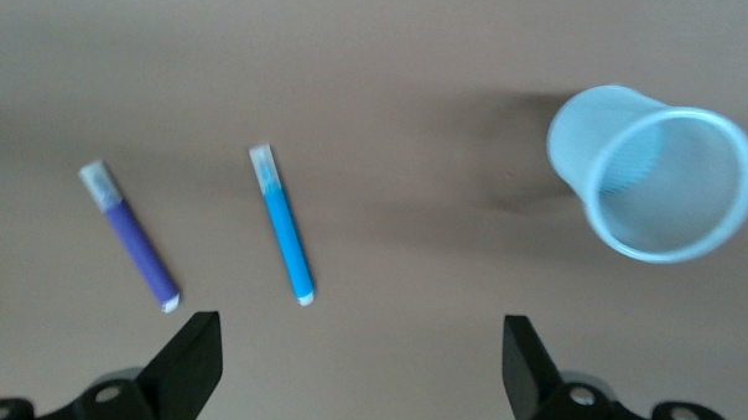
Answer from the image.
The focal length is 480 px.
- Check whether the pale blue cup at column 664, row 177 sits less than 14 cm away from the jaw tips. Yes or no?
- No.
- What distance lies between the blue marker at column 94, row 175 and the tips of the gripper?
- 30 cm.
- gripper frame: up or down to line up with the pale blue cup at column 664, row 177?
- Up.
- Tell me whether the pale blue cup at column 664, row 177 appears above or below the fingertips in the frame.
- Above.
